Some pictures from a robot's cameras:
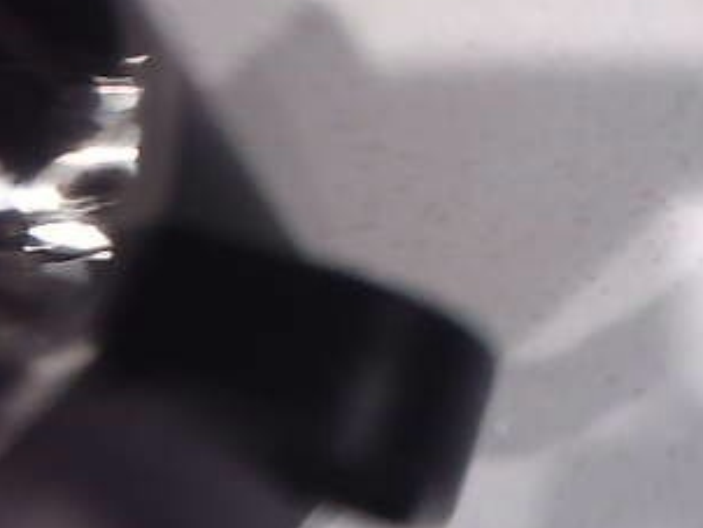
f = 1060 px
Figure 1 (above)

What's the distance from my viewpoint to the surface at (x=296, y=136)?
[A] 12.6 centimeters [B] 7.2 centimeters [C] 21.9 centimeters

C

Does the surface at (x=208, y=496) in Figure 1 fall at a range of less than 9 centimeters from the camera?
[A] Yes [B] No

B

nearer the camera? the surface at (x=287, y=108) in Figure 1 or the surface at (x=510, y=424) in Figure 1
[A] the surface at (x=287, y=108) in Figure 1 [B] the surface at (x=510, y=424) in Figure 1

B

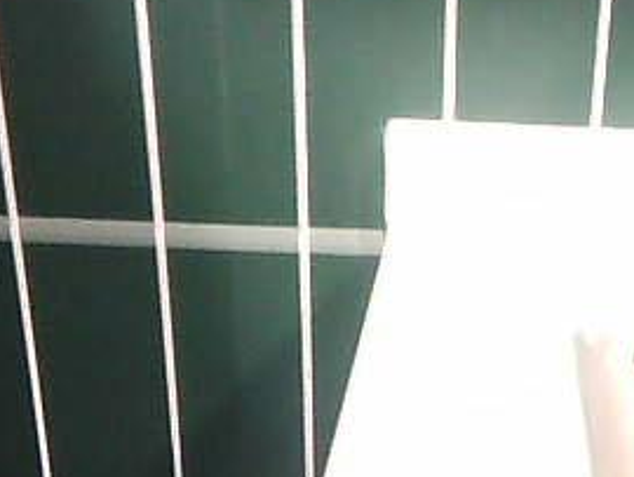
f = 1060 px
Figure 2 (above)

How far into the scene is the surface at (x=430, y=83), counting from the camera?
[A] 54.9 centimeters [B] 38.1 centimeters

A

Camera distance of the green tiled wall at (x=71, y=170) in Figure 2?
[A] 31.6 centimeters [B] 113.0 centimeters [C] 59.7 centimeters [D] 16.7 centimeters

C

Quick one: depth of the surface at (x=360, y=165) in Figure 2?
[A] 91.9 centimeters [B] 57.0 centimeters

B

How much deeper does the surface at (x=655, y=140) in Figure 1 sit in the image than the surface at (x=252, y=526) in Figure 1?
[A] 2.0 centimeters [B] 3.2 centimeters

B

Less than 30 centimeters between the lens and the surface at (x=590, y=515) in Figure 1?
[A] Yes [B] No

A

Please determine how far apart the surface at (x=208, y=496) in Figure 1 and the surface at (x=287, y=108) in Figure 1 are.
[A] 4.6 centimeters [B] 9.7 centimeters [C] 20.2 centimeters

B

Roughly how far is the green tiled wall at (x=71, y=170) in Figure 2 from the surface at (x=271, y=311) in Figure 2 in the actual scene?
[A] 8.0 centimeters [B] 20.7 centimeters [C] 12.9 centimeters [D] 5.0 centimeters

C

